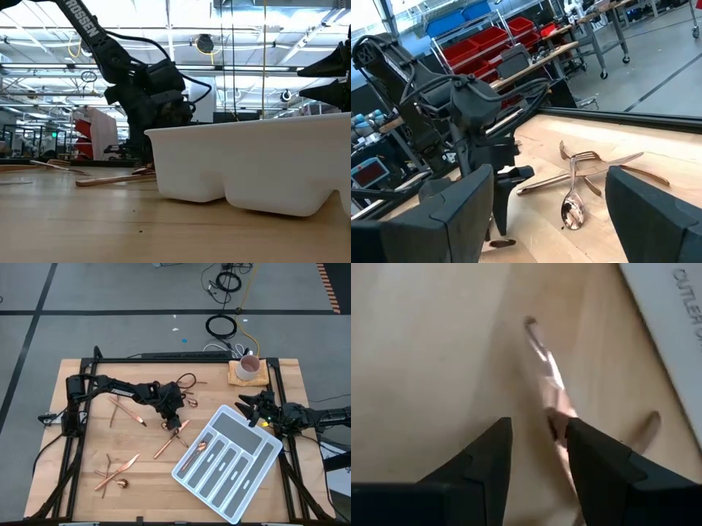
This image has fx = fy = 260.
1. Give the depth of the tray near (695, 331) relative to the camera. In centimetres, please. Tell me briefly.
It's roughly 14.6 cm from the lens.
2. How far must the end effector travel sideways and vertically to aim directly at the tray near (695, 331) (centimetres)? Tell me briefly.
Move 8.9 cm to the right and 3.3 cm up.
